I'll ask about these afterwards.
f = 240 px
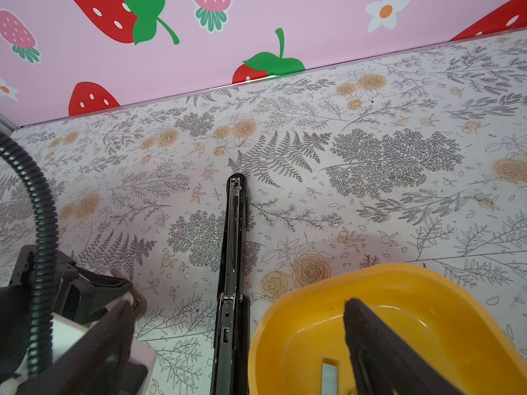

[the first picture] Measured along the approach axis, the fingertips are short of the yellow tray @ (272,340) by 6.0 cm.
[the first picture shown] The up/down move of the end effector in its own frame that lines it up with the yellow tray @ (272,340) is 11.6 cm down.
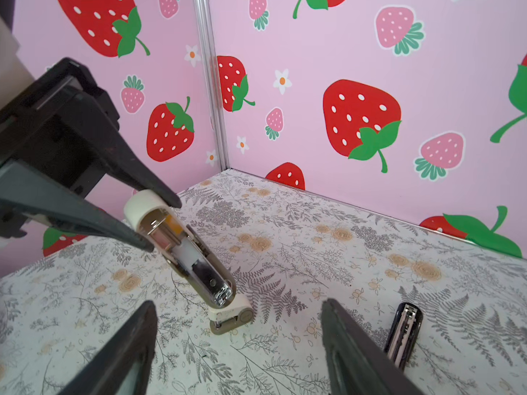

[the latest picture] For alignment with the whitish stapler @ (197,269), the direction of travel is left.
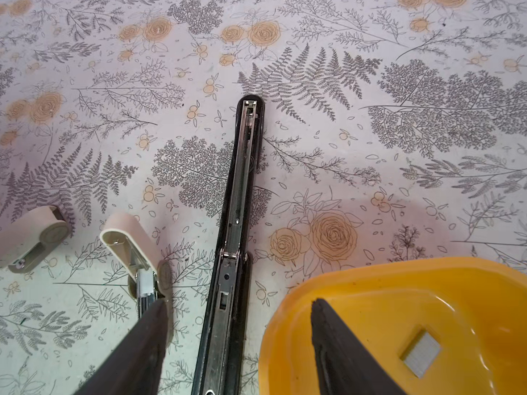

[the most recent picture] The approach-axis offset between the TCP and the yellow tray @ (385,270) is 3.8 cm.
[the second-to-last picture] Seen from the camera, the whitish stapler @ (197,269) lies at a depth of 13.9 cm.
